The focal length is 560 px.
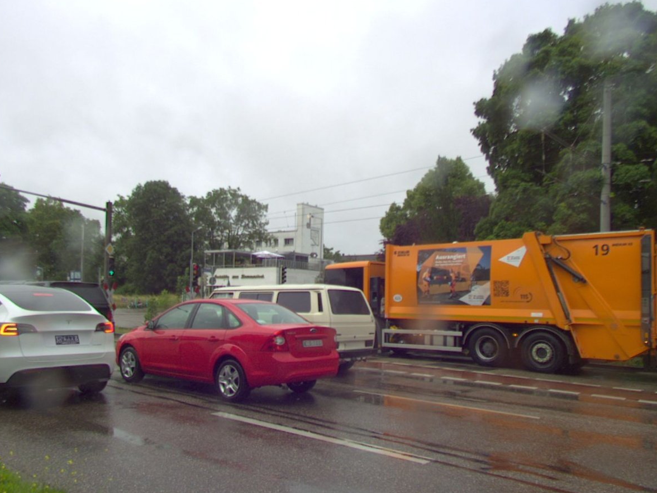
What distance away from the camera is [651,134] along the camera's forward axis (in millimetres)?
26681

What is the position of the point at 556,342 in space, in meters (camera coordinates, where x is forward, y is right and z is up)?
(13.54, 5.32, -2.21)

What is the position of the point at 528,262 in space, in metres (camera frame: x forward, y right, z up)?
(14.09, 4.83, -0.40)

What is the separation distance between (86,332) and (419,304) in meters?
10.5

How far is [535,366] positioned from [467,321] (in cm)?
234

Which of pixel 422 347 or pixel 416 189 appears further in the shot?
pixel 416 189

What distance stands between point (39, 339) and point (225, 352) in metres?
2.53

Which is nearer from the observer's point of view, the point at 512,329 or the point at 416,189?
the point at 512,329

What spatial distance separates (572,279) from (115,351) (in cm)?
1058

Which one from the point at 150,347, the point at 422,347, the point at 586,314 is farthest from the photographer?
the point at 422,347

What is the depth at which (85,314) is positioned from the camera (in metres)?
6.97

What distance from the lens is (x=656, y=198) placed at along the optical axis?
32592mm

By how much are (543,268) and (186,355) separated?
9089mm

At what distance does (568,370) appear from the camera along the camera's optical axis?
43.3 ft

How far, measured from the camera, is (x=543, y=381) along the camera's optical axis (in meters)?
13.4

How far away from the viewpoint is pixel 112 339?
289 inches

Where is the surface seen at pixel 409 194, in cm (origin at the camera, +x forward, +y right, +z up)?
(6254, 878, 544)

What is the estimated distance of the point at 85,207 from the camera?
23.5 m

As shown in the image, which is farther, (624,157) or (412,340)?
(624,157)

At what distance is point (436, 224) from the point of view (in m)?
38.9

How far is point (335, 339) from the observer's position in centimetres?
807

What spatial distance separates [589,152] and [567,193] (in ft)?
6.85

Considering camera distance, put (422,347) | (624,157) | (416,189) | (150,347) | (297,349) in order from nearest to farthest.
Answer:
1. (297,349)
2. (150,347)
3. (422,347)
4. (624,157)
5. (416,189)
